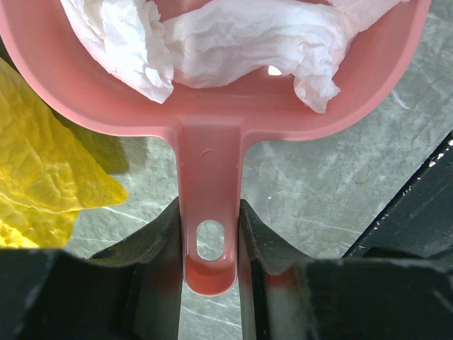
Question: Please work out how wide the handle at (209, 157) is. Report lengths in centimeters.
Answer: 2.5 cm

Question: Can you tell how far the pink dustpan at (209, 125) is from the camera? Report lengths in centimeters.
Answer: 10.7 cm

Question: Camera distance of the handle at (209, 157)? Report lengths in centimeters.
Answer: 11.0 cm

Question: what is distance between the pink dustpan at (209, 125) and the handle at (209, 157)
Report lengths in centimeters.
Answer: 1.3 cm

